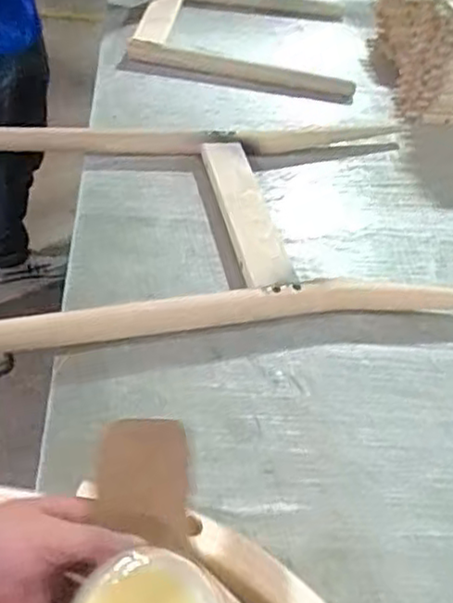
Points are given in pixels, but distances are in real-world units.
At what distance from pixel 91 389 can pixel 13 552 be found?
0.312m

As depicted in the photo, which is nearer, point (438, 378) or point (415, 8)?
point (438, 378)

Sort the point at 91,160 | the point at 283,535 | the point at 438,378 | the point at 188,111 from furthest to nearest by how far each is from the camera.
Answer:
the point at 188,111
the point at 91,160
the point at 438,378
the point at 283,535

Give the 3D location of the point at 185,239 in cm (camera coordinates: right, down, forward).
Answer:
(-5.3, -8.1, 88.2)

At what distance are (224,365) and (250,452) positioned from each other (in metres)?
0.112

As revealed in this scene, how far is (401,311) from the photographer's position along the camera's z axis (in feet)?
2.632

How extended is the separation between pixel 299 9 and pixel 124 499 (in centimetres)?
142.1

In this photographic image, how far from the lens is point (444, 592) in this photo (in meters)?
0.574

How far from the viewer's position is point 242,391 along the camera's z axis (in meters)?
0.712

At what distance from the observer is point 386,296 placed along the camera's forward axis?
31.76 inches

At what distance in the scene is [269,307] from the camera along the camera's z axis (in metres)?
0.775

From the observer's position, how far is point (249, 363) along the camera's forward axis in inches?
29.13

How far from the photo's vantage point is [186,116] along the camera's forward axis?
114.5 cm

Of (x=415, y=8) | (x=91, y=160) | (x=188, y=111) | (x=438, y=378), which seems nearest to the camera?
(x=438, y=378)

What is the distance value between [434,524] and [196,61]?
934 millimetres

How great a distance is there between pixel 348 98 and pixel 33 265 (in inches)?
42.01

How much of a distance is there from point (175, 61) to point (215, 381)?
75.2 cm

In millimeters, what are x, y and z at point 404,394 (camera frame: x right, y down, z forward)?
(188, 97, 722)

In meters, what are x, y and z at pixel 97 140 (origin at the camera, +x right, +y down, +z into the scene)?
(-0.187, -0.236, 0.980)

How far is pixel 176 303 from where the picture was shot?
2.438ft

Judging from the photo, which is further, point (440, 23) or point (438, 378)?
point (440, 23)

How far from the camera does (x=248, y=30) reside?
1445mm

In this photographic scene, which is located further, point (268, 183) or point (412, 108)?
point (412, 108)
